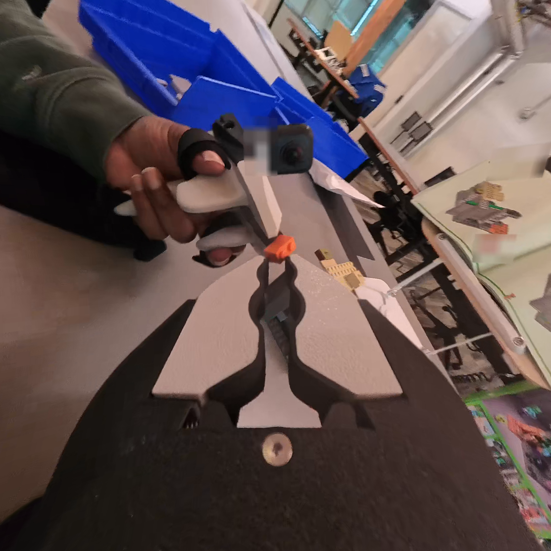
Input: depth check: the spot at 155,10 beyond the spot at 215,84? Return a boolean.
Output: True
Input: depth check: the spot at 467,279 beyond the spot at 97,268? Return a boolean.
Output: True
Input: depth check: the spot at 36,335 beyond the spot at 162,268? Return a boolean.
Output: False
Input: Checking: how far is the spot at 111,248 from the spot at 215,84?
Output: Estimated: 29.9 cm.
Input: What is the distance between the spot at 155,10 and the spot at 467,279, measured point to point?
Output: Just about 70.3 cm.
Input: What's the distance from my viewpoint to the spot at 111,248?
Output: It's 24.8 cm away.
